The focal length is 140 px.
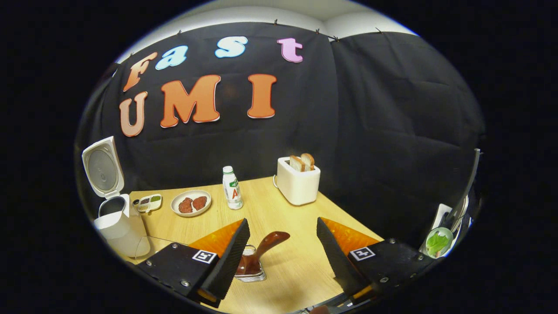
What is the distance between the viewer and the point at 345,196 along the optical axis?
0.934 metres

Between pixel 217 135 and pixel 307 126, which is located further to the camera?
pixel 307 126

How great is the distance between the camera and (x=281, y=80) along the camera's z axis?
72.9cm

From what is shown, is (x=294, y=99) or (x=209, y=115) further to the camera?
(x=294, y=99)

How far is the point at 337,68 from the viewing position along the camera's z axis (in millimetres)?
826

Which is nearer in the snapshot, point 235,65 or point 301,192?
point 301,192

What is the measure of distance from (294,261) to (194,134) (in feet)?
2.627

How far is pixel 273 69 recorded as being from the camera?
688mm

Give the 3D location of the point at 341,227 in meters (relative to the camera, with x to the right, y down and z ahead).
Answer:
(0.059, 0.075, 0.111)

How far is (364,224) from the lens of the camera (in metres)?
0.767

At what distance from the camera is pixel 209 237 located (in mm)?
92

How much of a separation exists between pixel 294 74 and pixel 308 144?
0.541 metres

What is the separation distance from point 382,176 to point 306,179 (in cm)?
54.8

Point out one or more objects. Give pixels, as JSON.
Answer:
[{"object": "wire chopstick holder", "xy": [253, 278]}, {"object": "reddish-brown wooden spoon", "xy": [262, 250]}]

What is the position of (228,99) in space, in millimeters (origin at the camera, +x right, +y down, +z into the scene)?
(-293, -378, 668)

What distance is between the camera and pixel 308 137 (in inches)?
35.76

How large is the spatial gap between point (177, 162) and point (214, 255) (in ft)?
2.787

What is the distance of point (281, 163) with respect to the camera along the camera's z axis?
2.011ft
